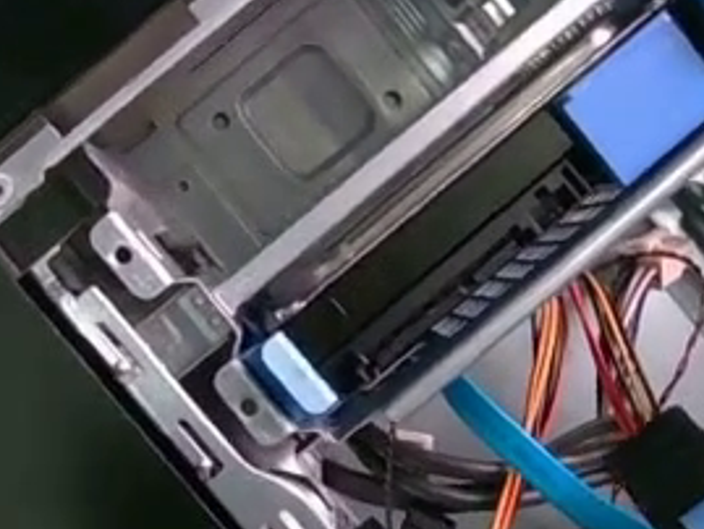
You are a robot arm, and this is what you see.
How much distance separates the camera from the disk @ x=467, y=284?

about 20 centimetres

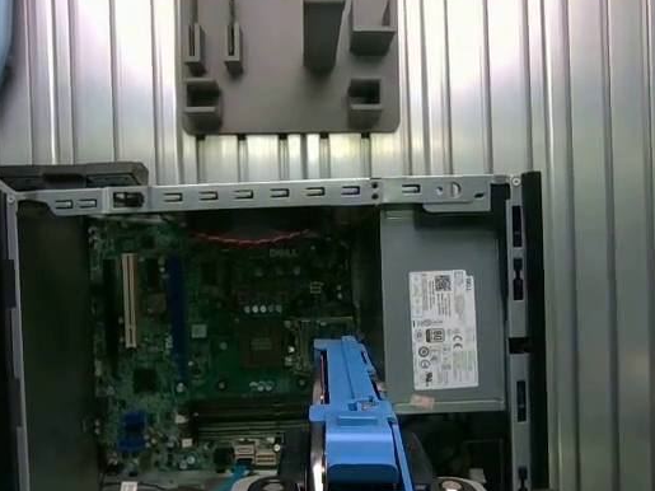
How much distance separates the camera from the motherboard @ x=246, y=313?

about 47 centimetres

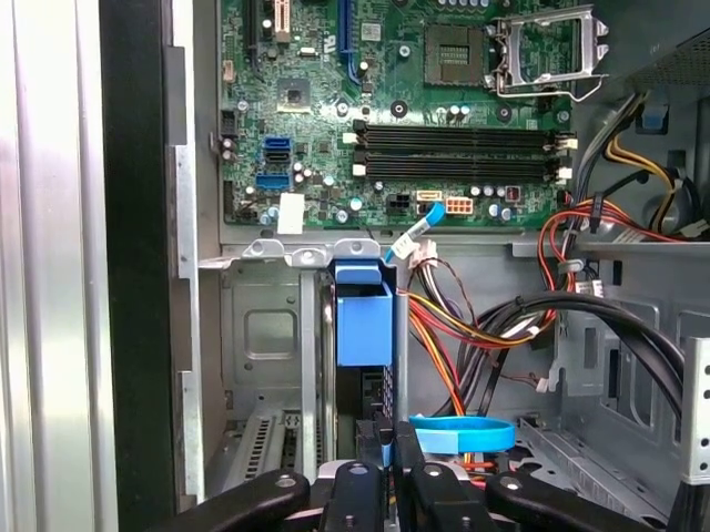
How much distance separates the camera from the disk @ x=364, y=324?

about 17 centimetres

